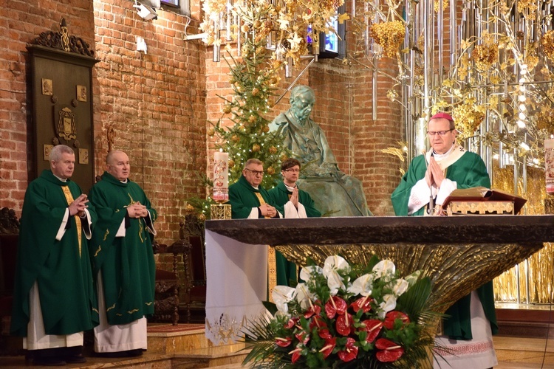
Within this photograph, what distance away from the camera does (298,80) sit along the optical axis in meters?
12.5

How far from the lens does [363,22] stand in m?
13.4

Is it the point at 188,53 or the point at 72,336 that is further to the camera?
the point at 188,53

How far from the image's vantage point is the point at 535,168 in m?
10.9

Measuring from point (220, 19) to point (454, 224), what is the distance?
20.7ft

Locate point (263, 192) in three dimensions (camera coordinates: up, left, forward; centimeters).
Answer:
(-8, 12, 810)

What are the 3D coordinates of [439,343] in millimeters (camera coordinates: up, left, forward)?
(-967, -990, 5449)

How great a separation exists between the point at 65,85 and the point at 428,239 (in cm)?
538

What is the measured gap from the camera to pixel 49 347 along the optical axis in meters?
6.95

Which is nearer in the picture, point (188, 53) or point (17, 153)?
point (17, 153)

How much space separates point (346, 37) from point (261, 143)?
16.1ft

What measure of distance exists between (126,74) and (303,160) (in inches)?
91.4

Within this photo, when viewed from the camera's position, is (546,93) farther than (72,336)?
Yes

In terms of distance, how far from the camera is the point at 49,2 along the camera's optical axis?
349 inches

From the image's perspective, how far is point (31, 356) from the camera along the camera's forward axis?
7.29m

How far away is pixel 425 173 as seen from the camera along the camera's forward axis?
6.00 metres

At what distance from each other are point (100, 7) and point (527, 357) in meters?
6.01

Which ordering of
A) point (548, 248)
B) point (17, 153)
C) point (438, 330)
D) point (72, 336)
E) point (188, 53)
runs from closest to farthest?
1. point (438, 330)
2. point (72, 336)
3. point (17, 153)
4. point (548, 248)
5. point (188, 53)

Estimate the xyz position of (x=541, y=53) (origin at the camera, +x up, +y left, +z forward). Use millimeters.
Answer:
(1707, -3448, 11680)

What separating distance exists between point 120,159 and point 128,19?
3.48m

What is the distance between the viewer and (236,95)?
1011 cm

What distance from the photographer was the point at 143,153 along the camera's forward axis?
10773 millimetres

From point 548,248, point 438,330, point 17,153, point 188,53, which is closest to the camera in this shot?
point 438,330
